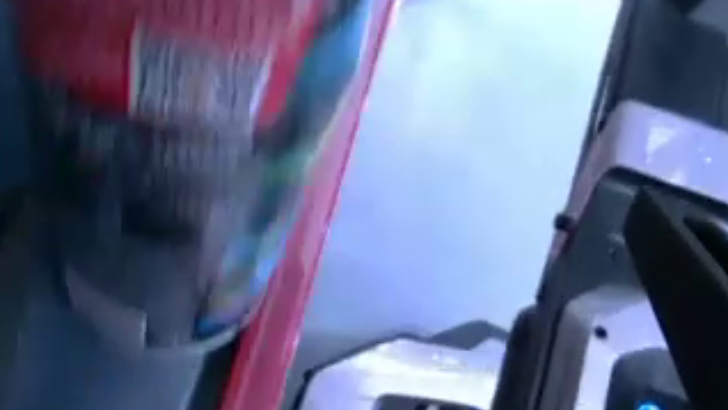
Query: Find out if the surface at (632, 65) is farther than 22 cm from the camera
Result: yes
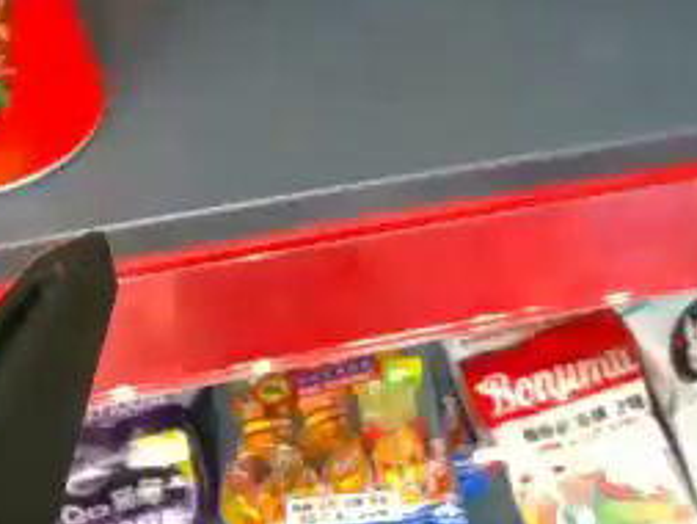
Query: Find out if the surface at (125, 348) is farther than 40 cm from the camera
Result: no
